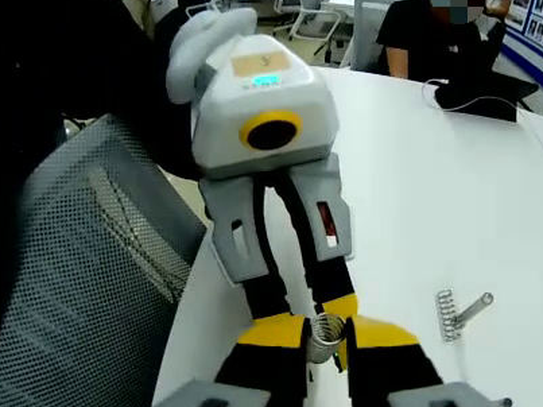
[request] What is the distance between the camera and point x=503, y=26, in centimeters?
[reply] 127.7 cm
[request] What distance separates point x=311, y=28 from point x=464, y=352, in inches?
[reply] 89.3 in
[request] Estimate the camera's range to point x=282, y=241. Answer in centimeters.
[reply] 29.9 cm
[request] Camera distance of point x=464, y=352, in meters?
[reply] 0.193 m
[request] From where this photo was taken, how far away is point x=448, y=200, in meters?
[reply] 0.323 m
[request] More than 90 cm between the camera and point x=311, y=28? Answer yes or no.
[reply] Yes
